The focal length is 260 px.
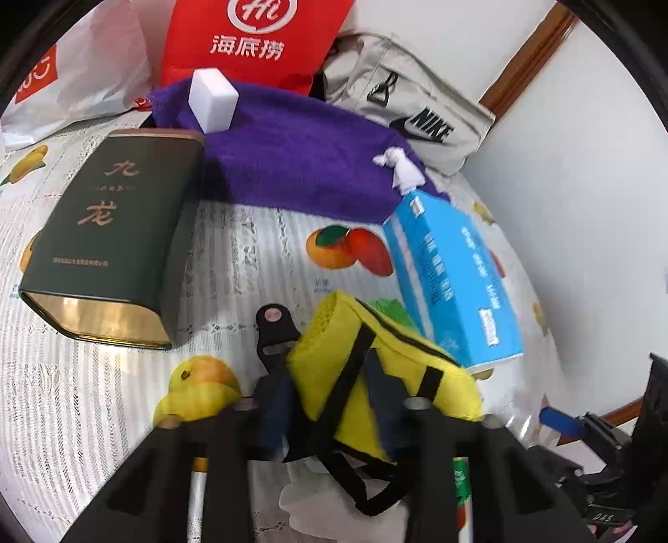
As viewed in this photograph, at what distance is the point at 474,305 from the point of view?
15.7 centimetres

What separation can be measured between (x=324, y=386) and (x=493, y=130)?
0.788 meters

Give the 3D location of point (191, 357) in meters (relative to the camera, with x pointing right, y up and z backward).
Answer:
(-0.077, -0.038, -0.126)

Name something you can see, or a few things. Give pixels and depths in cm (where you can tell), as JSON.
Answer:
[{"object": "yellow mesh pouch", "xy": [388, 346]}, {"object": "dark green tin", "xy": [112, 234], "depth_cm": 7.5}]

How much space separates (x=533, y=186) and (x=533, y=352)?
0.450 m

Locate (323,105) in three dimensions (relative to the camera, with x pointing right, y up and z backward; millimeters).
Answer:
(-10, 264, -298)

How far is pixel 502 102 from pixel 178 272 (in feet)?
2.658

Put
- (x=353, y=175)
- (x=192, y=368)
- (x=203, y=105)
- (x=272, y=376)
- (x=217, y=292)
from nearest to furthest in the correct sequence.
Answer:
(x=272, y=376), (x=192, y=368), (x=217, y=292), (x=203, y=105), (x=353, y=175)

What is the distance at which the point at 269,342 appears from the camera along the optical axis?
0.144m

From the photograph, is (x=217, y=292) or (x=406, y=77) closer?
(x=217, y=292)

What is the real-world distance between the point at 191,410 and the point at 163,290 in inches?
2.68

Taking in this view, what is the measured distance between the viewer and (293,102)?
283 millimetres

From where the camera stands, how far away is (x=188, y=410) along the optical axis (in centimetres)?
11.0

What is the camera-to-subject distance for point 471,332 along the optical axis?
0.481ft

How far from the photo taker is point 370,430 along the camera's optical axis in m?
0.096

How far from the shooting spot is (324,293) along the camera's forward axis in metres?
0.184

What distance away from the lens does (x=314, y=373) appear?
0.109 metres

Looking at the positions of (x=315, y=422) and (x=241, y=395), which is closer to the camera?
(x=315, y=422)
